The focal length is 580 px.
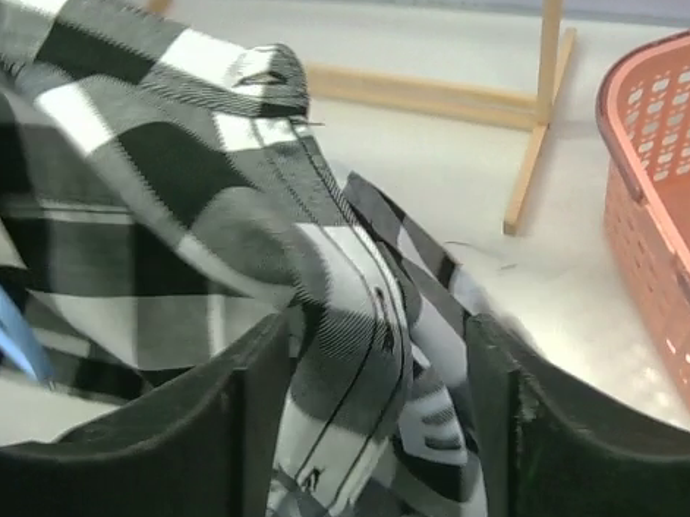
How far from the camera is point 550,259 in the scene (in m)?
0.537

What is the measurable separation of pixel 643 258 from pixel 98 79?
395 millimetres

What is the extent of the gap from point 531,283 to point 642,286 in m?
0.104

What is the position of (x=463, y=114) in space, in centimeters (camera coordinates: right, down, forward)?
(13.3, -16.0, 63.6)

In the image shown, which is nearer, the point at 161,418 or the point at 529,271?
the point at 161,418

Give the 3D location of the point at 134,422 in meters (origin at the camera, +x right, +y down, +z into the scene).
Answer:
(-0.030, 0.023, 0.082)

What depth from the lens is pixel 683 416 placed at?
1.455 ft

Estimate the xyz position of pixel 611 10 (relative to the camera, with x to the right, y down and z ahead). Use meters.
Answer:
(0.328, -0.305, 0.686)

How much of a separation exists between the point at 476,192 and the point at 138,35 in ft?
1.567

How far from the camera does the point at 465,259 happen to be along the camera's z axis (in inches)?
21.99

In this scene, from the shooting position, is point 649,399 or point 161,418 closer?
point 161,418

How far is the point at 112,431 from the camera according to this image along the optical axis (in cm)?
7.8

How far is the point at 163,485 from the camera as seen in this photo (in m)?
0.068

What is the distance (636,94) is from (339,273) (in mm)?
383

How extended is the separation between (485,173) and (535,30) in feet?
0.734

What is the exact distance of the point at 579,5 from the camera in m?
0.703

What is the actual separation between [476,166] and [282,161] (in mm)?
488

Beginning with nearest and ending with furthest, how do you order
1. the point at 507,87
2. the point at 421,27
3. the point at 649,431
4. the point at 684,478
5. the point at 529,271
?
the point at 684,478, the point at 649,431, the point at 529,271, the point at 507,87, the point at 421,27

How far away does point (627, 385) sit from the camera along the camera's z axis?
1.532ft

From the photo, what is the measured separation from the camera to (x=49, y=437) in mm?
573

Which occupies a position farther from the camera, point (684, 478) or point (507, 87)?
point (507, 87)

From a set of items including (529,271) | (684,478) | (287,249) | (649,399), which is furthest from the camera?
(529,271)

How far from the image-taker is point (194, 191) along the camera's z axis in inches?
6.07
